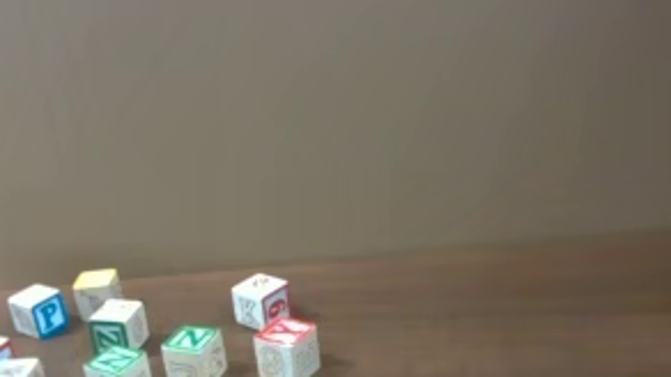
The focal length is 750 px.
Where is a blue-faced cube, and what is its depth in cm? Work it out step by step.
Location: (35, 306)
Endpoints: (12, 321), (65, 303)
Span in pixels = √((65 − 12)² + (321 − 303)²) = 56 px
Actual span ≈ 4.2 cm
Depth = focal length × actual span / span in pixels = 750 × 4.2 / 56 = 56.2 cm
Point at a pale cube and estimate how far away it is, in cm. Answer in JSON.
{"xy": [118, 373], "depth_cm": 45.7}
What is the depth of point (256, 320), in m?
0.531
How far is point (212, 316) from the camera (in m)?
0.569
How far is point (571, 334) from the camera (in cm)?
47.4
